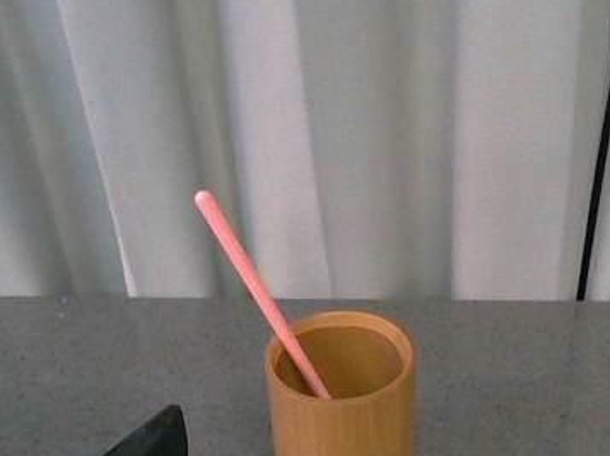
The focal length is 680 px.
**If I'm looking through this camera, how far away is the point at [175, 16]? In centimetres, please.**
Approximately 58.2 cm.

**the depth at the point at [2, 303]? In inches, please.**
Approximately 27.3 in.

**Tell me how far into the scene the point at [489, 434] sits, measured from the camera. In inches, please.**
Approximately 18.4 in.

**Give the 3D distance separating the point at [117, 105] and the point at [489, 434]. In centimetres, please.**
Approximately 39.9 cm.

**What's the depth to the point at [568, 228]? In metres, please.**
Approximately 0.585 m.

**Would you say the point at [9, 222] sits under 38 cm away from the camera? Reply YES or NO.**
NO.

